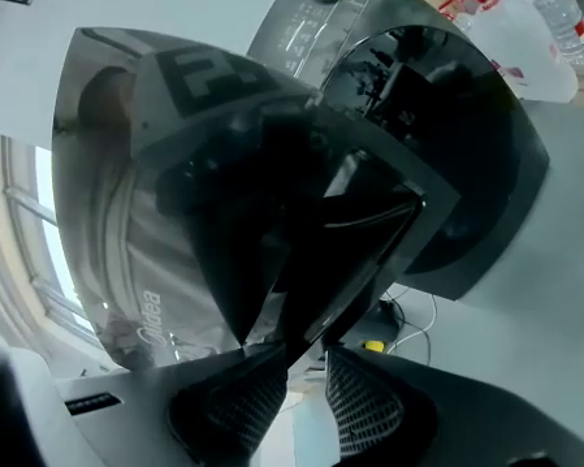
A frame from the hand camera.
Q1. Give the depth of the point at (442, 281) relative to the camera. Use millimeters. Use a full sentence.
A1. The camera is separated from the point at (442, 281) by 478 mm.

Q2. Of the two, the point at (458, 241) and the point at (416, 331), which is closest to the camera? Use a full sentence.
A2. In the depth comparison of the point at (458, 241) and the point at (416, 331), the closer one is the point at (458, 241).

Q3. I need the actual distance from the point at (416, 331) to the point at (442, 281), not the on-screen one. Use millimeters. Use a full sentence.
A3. Taking depth into account, the point at (416, 331) and the point at (442, 281) are 317 mm apart.

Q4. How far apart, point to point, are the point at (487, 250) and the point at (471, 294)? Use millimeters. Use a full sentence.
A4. The vector from the point at (487, 250) to the point at (471, 294) has a length of 180 mm.

